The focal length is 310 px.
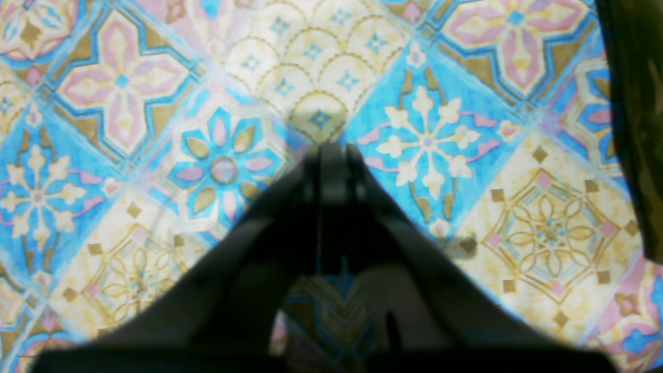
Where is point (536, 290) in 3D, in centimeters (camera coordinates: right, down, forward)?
(11.7, 6.0, 17.5)

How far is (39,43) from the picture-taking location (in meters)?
0.199

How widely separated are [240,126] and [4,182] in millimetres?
161

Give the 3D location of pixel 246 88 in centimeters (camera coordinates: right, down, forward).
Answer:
(-5.2, -6.1, 19.1)

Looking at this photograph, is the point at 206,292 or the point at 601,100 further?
the point at 601,100

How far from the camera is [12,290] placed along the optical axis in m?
0.195

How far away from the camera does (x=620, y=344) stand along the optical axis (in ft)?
0.556

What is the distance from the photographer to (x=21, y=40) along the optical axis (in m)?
0.199

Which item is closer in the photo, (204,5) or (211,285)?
(211,285)

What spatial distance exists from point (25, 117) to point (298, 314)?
8.52 inches

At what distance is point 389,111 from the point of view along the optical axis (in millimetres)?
184

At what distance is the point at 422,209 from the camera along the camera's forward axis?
0.181m

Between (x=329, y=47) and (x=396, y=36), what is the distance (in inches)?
1.61

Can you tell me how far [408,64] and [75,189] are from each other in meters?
0.222

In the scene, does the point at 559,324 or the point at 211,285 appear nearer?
the point at 211,285

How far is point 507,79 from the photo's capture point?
17.9 cm

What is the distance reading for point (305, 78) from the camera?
0.188 m

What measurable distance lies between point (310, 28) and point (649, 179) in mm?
208

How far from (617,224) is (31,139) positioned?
14.25 inches

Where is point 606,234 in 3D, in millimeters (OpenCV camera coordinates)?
(157, 28, 173)

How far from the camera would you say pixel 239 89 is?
191mm
